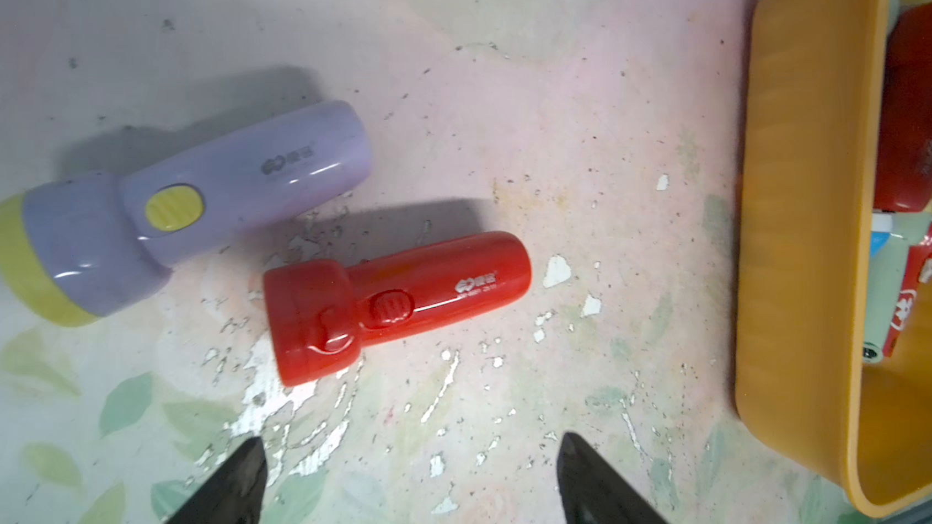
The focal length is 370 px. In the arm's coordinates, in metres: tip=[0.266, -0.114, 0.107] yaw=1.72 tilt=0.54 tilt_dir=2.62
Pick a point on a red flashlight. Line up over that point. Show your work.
Red flashlight: at (396, 301)
Spot straight below the gripper: (361, 356)
Gap right in the picture ≈ 0.015 m
Gap up in the picture ≈ 0.019 m
Picture right, in the arm's axes = (cos(yaw), sin(yaw)) = (cos(1.72), sin(1.72)) = (-0.149, 0.989)
Picture up, in the arm's axes = (-sin(yaw), cos(yaw)) = (-0.989, -0.149)
Move = gap right · picture right + gap up · picture up = 0.015 · (-0.149, 0.989) + 0.019 · (-0.989, -0.149) = (-0.021, 0.012) m
New position = tip + move = (0.266, -0.114) + (-0.021, 0.012) = (0.245, -0.102) m
Distance to move = √((-0.021)² + 0.012²) = 0.024 m
Already lined up (within 0.02 m)? 0.024 ≥ 0.02, so no
